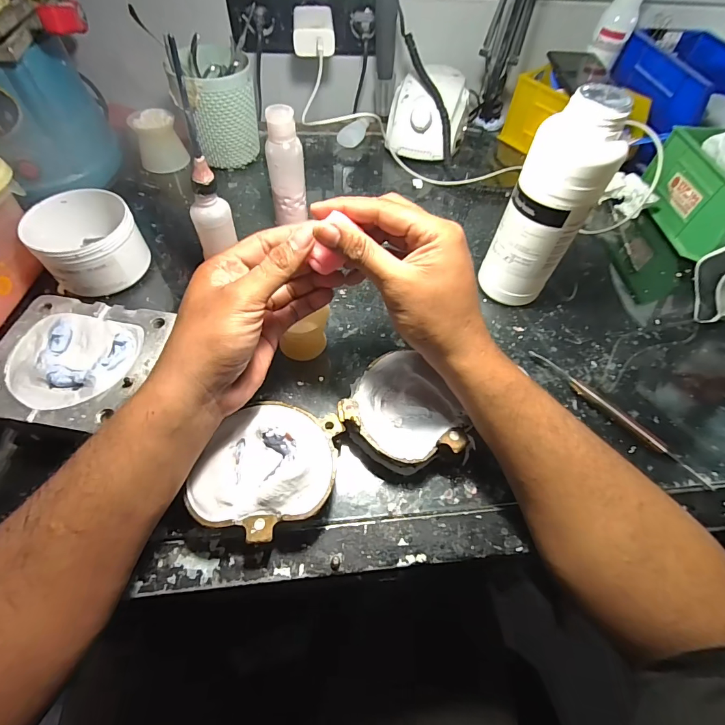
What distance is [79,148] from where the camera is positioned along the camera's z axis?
433 millimetres

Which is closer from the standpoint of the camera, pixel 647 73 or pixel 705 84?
pixel 705 84

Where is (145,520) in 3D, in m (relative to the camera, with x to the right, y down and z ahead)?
(-0.129, 0.094, 0.229)

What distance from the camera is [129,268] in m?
0.39

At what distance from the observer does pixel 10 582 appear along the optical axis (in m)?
0.19

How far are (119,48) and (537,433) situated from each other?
708 mm

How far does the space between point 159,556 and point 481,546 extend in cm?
23.1

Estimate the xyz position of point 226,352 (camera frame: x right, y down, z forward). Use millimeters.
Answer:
(-81, -6, 229)

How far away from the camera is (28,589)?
0.19 m

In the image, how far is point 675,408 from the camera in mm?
508

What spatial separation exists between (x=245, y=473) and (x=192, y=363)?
3.81 inches

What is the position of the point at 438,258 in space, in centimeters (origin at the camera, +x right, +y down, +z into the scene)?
(4.8, -6.5, 24.3)

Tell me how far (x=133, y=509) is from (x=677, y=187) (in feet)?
2.20

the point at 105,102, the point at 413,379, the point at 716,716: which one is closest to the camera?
the point at 716,716

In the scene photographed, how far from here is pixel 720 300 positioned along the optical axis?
0.39 metres

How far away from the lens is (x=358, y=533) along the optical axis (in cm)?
28.5

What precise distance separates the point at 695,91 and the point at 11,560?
0.82 m

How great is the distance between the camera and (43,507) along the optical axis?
0.674 feet

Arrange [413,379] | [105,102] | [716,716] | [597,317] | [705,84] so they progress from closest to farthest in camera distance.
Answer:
[716,716] < [413,379] < [597,317] < [705,84] < [105,102]

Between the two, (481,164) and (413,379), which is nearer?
(413,379)

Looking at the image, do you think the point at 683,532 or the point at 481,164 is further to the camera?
the point at 481,164

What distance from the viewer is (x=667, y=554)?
223mm

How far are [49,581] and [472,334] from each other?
0.27 metres
